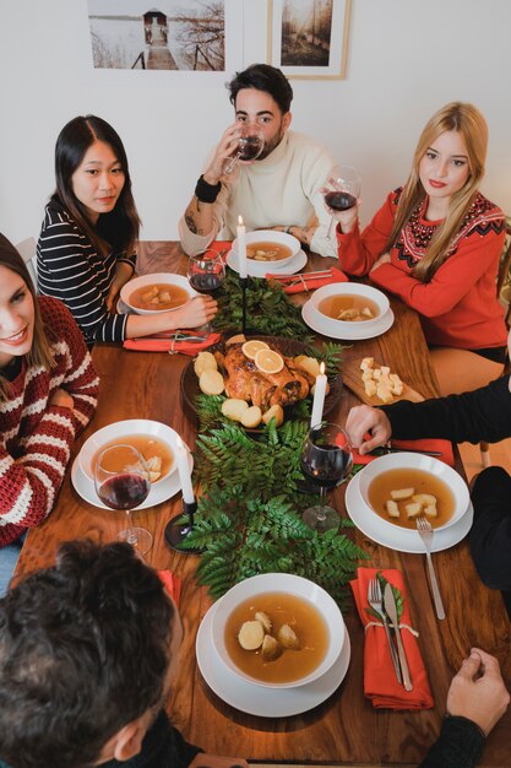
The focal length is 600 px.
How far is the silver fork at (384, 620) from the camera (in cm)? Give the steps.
Opposite edges: (370, 578), (398, 683)
Actual span ≈ 19.4 cm
Apparent span = sqrt((398 - 370)^2 + (683 - 578)^2) = 109 px
Distance = focal length * actual span / apparent span = 600 * 19.4 / 109 = 106.8 cm
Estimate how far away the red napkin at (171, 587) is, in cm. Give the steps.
Opposite edges: (161, 570), (178, 605)
Actual span ≈ 7.3 cm
Apparent span = sqrt((178 - 161)^2 + (605 - 570)^2) = 39 px
Distance = focal length * actual span / apparent span = 600 * 7.3 / 39 = 112.3 cm
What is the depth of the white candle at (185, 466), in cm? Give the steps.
Opposite edges: (178, 436), (190, 504)
Actual span ≈ 12.8 cm
Apparent span = sqrt((190 - 178)^2 + (504 - 436)^2) = 69 px
Distance = focal length * actual span / apparent span = 600 * 12.8 / 69 = 111.3 cm
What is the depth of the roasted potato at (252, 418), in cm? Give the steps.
Opposite edges: (251, 405), (251, 428)
Actual span ≈ 5.4 cm
Apparent span = 428 - 405 = 23 px
Distance = focal length * actual span / apparent span = 600 * 5.4 / 23 = 140.9 cm
